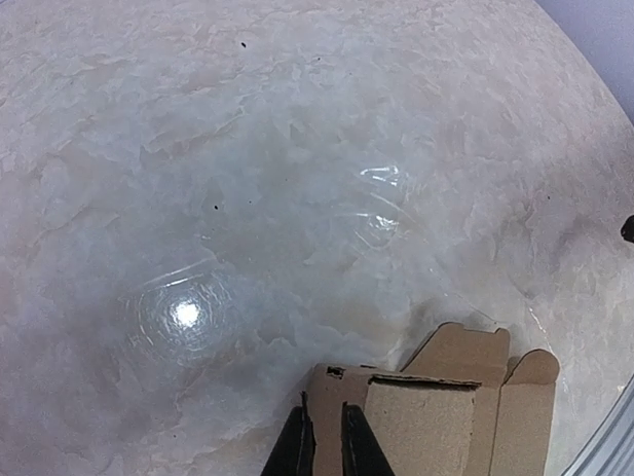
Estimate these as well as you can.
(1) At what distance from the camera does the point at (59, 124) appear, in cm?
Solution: 22cm
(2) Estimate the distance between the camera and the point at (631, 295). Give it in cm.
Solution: 29cm
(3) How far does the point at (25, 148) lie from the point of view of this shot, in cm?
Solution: 21cm
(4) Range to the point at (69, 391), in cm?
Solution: 17cm
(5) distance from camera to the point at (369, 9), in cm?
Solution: 33cm
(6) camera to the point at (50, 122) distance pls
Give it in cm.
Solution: 22cm
